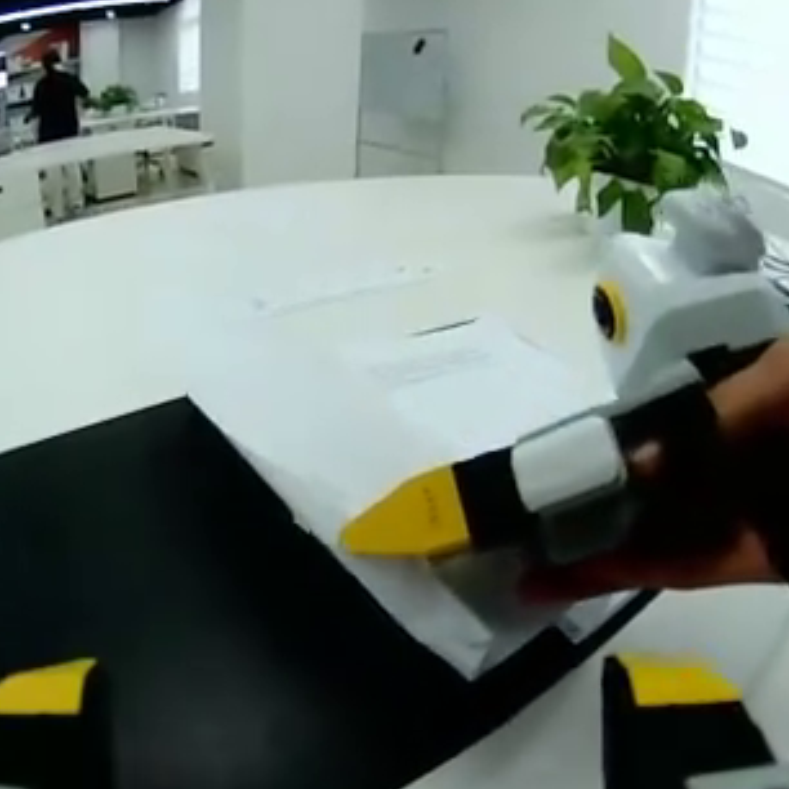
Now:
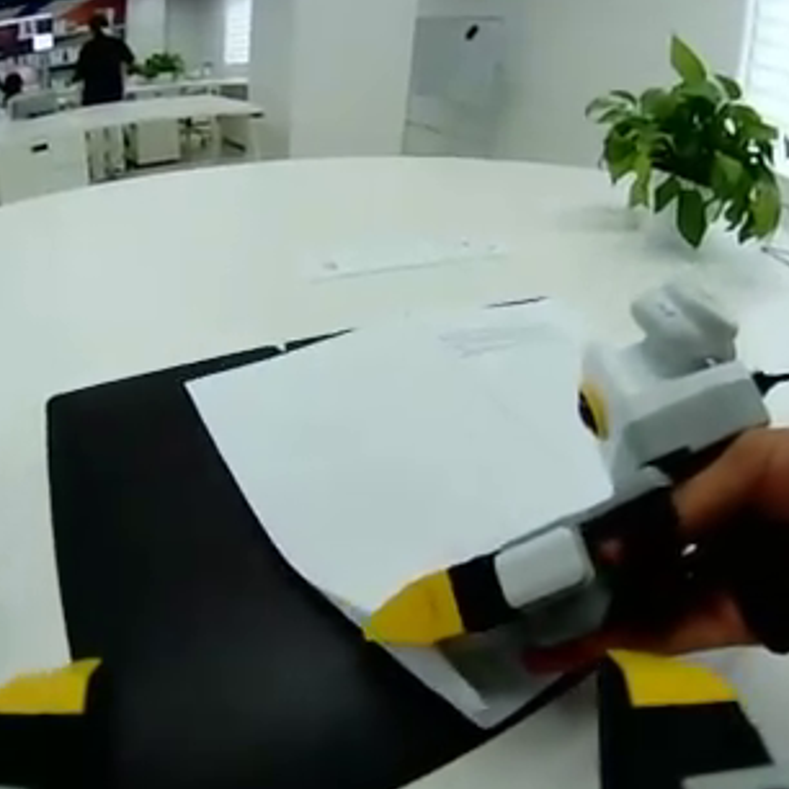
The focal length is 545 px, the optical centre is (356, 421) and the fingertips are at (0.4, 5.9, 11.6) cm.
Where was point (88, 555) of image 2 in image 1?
[22, 612]
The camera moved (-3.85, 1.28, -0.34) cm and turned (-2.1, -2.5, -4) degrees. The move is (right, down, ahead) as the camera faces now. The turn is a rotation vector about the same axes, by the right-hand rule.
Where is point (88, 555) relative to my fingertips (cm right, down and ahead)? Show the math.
Same point in image 1: (22, 612)
Lens distortion: too large to triangulate
Depth by eye ≈ 25.4 cm
Right of the camera ≈ -14.0 cm
Down from the camera ≈ 7.0 cm
From the fingertips = (right, down, depth) - fingertips = (-14.0, 7.0, 25.4) - (0.4, 5.9, 11.6) = (-14.4, 1.1, 13.8) cm
Between the fingers? no
